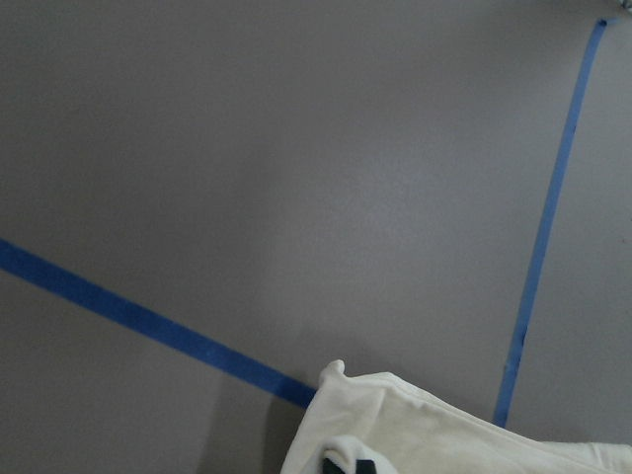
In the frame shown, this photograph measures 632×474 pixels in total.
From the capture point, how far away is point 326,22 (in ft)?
0.848

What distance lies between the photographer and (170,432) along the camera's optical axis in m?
0.188

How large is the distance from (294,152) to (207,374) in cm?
11.5

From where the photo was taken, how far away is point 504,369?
0.264 m

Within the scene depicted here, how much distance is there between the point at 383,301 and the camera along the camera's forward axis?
23.8 cm

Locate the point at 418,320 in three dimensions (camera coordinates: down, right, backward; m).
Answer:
(0.043, 0.054, -0.245)

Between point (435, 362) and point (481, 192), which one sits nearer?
point (435, 362)

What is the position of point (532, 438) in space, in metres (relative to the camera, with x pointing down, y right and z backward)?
(0.115, 0.124, -0.263)

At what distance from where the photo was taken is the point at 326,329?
0.222m

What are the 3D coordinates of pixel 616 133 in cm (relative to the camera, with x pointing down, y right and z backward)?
(-8.1, 22.9, -35.0)

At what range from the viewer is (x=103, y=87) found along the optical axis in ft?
0.669

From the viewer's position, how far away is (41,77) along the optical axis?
195 mm

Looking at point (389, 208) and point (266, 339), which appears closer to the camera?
point (266, 339)

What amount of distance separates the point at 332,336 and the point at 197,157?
0.106 m

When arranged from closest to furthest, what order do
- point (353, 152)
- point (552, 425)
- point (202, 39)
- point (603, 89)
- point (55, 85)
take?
point (55, 85), point (202, 39), point (353, 152), point (552, 425), point (603, 89)

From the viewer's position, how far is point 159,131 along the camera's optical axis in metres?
0.210

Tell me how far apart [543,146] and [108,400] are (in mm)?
300

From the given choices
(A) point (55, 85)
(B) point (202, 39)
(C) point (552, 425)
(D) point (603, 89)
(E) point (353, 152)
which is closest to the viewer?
(A) point (55, 85)

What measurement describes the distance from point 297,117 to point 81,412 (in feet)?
0.548

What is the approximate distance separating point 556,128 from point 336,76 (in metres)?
0.172

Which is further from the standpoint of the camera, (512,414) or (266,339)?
(512,414)

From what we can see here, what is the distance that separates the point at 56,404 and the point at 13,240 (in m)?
0.066

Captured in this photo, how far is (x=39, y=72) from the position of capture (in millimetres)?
195
